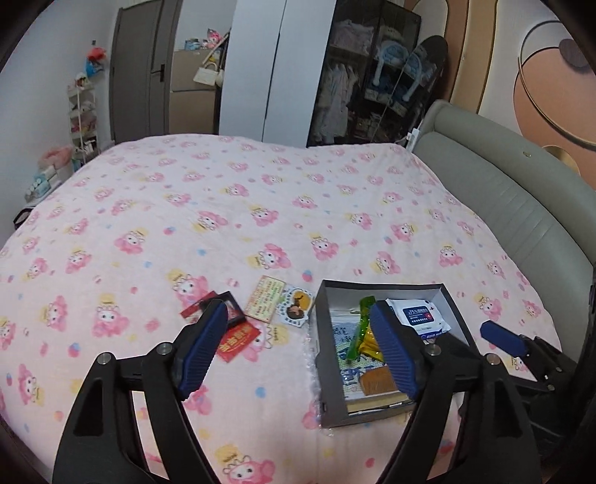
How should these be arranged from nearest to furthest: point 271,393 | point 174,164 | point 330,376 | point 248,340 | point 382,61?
point 330,376
point 271,393
point 248,340
point 174,164
point 382,61

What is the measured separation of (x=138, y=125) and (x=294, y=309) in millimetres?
2740

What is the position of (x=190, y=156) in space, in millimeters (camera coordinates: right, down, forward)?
(-479, -394, 907)

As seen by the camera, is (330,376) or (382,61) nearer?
(330,376)

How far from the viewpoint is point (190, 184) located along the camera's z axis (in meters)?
0.72

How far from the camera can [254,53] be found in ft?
4.31

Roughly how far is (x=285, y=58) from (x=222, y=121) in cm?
75.0

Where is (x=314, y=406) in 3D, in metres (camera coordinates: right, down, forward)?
(0.030, 0.265, 0.301)

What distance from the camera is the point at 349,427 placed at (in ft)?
0.92

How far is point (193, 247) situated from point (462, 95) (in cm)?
169.4

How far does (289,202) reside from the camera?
29.13 inches

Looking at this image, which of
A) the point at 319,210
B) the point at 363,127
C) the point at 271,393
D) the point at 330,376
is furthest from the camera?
the point at 363,127

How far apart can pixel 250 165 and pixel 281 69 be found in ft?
3.85

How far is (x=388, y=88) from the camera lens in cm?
156.9

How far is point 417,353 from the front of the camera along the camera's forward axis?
0.244 feet

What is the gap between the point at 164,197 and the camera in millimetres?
625

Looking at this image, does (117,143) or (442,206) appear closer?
(442,206)

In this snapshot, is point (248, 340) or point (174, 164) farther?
point (174, 164)

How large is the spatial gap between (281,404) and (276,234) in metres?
0.42

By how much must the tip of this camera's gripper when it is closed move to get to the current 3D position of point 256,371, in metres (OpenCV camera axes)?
(-0.066, 0.178, 0.203)

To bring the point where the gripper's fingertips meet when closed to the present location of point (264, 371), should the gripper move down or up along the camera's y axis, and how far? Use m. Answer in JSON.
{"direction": "down", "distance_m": 0.178}

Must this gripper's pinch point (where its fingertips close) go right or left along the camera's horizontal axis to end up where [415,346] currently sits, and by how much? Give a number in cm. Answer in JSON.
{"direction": "right", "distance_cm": 5.0}

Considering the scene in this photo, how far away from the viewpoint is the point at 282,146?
116.7 centimetres

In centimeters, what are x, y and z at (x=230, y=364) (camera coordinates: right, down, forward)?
(-11.1, 20.3, 33.4)

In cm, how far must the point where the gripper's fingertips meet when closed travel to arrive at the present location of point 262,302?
32.4

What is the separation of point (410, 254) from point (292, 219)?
37.0cm

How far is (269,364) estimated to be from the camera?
0.35m
